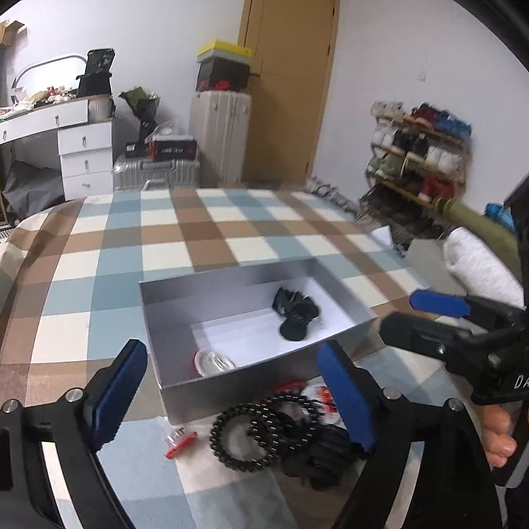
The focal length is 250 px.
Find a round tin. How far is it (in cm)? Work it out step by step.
Position in the image: (212, 362)
Opposite edges: (194, 366), (226, 356)
Span in the image = sqrt((226 - 194)^2 + (366 - 356)^2) = 34 px
True span: about 2.9 cm
Depth = focal length * true span / span in the image = 250 * 2.9 / 34 = 21.3 cm
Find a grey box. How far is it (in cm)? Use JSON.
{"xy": [167, 326], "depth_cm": 22.4}
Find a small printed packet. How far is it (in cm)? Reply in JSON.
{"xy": [322, 401], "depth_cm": 18.2}
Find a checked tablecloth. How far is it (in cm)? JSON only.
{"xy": [192, 228], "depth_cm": 40.2}
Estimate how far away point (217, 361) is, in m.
0.203
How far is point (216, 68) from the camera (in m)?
1.120
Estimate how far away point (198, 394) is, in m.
0.140
